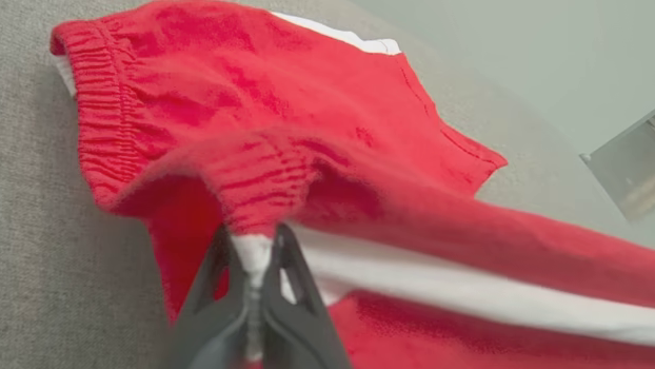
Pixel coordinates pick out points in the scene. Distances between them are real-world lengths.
Measure how far the spot at pixel (378, 73) and the spot at pixel (28, 239) are from each other.
11.4 inches
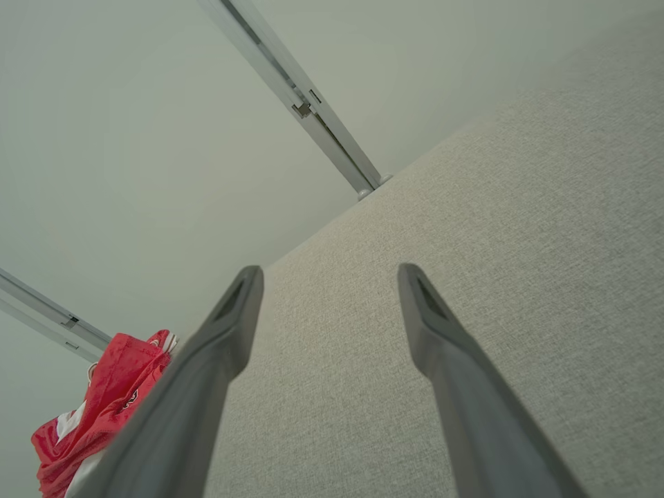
Measure how far the garment near (96, 408) and the spot at pixel (177, 89) are from each other.
25.3 inches
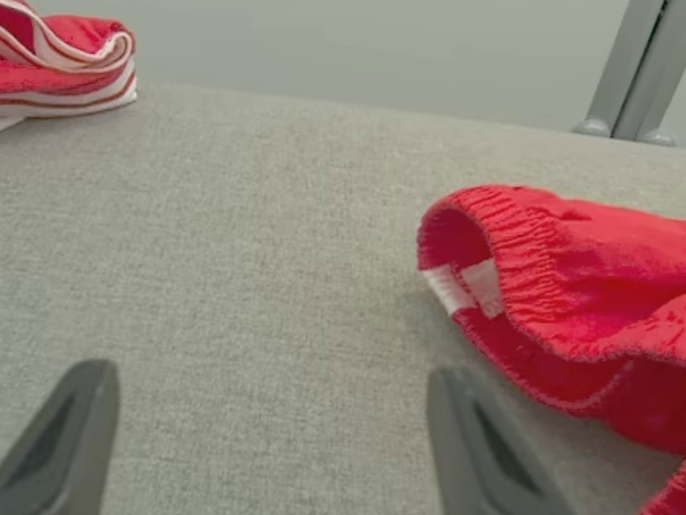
Measure how far the spot at pixel (537, 64) and the spot at pixel (579, 51) are from each other.
1.5 inches
